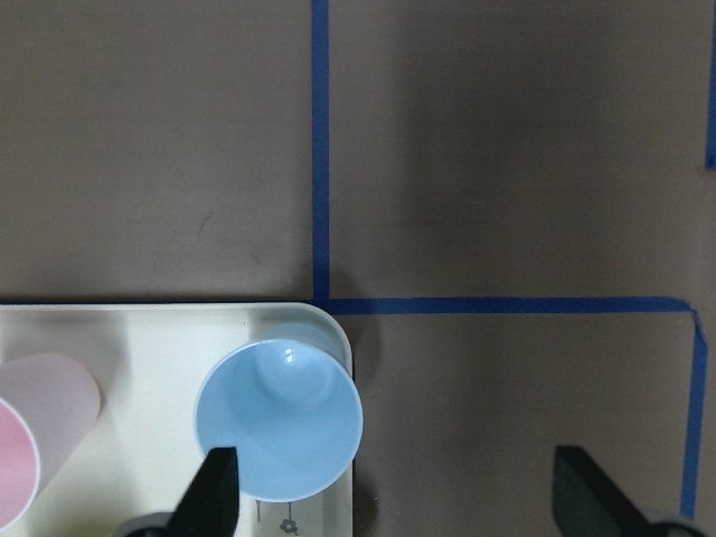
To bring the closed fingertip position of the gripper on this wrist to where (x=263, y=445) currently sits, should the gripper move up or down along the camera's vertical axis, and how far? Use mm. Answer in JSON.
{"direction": "down", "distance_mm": 36}

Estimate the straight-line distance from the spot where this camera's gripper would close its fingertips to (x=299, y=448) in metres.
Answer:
0.133

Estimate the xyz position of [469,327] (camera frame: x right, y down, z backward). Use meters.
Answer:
(0.067, 0.035, -0.322)

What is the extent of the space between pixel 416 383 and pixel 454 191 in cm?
12.1

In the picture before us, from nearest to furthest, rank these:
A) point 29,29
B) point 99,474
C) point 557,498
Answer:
1. point 557,498
2. point 29,29
3. point 99,474

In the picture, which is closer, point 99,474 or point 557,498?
point 557,498

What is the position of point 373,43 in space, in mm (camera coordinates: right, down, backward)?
(7, -132, -302)

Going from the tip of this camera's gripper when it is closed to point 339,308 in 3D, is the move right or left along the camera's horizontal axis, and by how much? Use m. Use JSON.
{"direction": "left", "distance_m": 0.026}

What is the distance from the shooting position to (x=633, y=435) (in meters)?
0.334

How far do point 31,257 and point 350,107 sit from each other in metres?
0.209

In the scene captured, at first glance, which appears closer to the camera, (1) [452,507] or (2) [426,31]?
(2) [426,31]

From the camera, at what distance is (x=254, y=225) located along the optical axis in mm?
311

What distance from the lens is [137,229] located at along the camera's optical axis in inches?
12.16

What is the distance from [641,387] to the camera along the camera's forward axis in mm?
330

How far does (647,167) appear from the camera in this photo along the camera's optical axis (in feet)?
1.032

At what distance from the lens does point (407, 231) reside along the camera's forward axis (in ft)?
1.032

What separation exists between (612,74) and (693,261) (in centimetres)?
12.6

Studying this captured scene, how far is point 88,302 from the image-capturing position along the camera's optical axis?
1.027 feet

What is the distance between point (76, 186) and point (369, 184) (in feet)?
0.566

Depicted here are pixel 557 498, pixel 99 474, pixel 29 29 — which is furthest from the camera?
pixel 99 474

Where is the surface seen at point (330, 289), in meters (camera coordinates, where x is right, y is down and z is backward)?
(-0.019, 0.011, -0.317)

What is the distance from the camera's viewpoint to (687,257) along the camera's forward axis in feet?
1.056

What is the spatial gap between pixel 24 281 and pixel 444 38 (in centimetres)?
28.8

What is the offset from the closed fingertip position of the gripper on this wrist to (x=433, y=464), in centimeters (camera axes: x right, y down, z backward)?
(3.4, 6.7, -17.2)

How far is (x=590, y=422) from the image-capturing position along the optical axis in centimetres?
33.2

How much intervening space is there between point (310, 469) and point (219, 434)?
0.158ft

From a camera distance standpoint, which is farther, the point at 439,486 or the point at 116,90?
the point at 439,486
